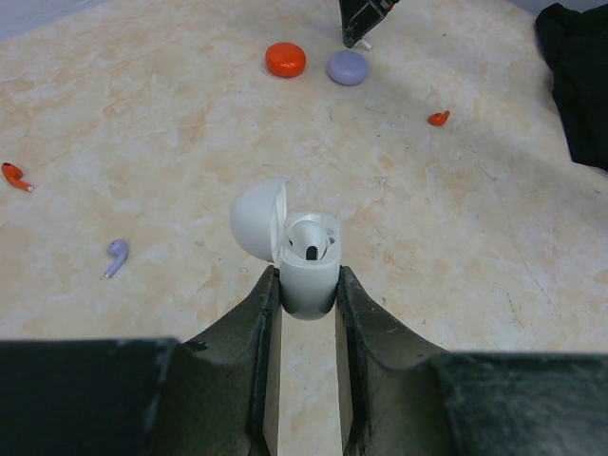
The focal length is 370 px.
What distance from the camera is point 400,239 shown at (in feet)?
1.141

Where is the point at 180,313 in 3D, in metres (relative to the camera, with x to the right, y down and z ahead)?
(-0.101, 0.068, 0.293)

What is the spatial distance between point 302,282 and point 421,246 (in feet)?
0.831

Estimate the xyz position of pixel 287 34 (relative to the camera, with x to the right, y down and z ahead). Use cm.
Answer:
(-2.8, -25.6, 48.8)

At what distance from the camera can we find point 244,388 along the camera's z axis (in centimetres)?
6.0

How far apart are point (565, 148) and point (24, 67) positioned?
62.7cm

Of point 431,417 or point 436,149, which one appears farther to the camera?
point 436,149

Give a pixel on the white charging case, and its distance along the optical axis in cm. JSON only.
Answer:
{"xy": [309, 271], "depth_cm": 11.5}

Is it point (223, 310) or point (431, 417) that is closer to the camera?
point (431, 417)

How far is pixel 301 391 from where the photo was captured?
27.4 centimetres

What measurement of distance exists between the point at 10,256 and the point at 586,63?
24.87 inches

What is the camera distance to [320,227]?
12.3 cm

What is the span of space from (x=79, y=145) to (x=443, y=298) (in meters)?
0.375

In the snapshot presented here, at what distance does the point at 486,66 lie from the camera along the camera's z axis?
50.0cm

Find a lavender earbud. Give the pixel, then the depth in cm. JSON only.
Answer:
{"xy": [116, 255], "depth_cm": 30.6}

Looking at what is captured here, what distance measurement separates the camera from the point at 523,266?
13.68 inches

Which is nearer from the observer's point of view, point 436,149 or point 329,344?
point 329,344

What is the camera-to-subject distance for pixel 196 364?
0.133 ft

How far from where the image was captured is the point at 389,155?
1.311ft
